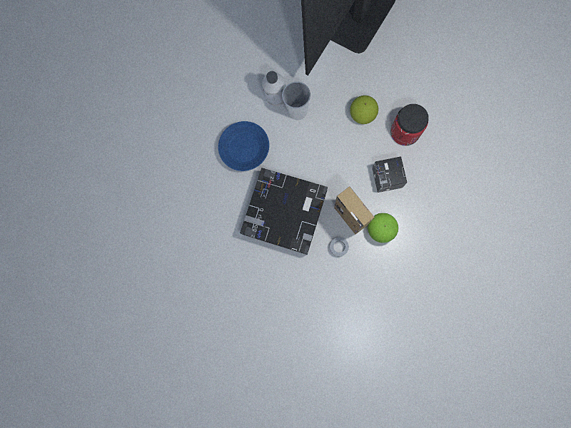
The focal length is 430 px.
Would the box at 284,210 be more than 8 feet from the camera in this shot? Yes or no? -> No.
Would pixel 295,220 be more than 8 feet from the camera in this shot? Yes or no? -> No.
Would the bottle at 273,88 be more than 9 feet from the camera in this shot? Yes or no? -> No.
